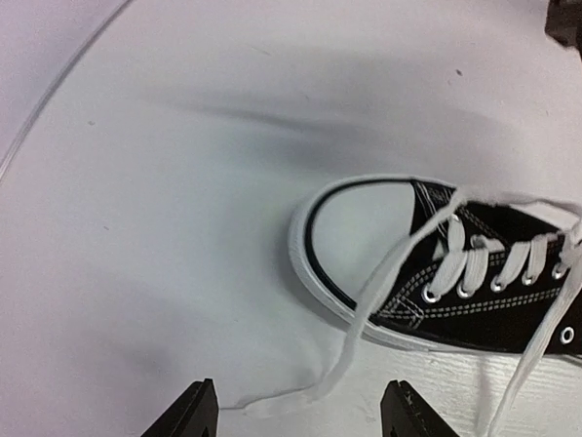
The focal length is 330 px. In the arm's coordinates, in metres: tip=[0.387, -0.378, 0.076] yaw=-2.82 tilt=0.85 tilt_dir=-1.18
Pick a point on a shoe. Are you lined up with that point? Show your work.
Shoe: at (430, 265)
Going straight down, the gripper lands at: (316, 382)
Gap right in the image ≈ 0.053 m
Gap up in the image ≈ 0.050 m
Image right, in the arm's axes = (cos(yaw), sin(yaw)) = (cos(-2.82), sin(-2.82)) = (-0.949, -0.316)
Image up, in the arm's axes = (-sin(yaw), cos(yaw)) = (0.316, -0.949)
Move = gap right × image right + gap up × image up = 0.053 × (-0.949, -0.316) + 0.050 × (0.316, -0.949) = (-0.034, -0.064) m
Target = tip + move = (0.387, -0.378) + (-0.034, -0.064) = (0.353, -0.442) m
Length of the move = √((-0.034)² + (-0.064)²) = 0.072 m
Lined up (within 0.02 m)? 0.072 ≥ 0.02, so no
